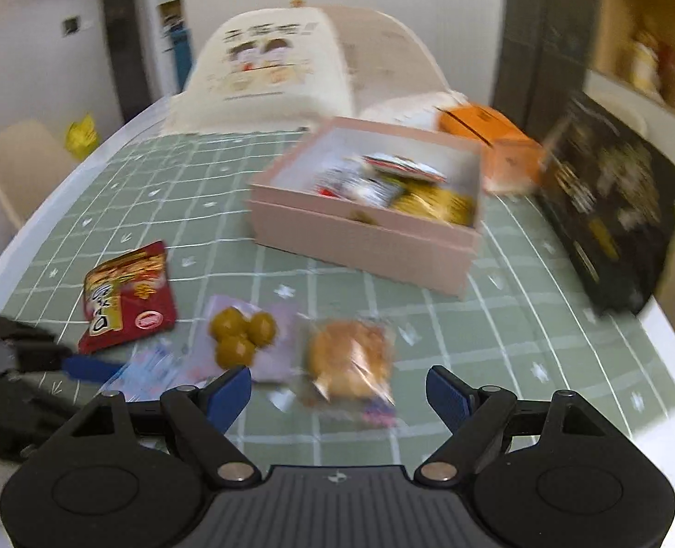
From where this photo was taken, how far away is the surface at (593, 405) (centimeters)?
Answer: The depth is 19.1 centimeters.
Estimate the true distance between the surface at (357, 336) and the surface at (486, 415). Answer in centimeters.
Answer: ~15.2 centimeters
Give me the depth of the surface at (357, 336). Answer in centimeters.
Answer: It's about 22.3 centimeters away.
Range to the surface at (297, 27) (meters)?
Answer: Roughly 0.511 meters from the viewpoint.
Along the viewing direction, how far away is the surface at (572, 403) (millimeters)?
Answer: The camera is 73 millimeters from the surface at (572, 403).
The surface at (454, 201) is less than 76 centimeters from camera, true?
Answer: Yep
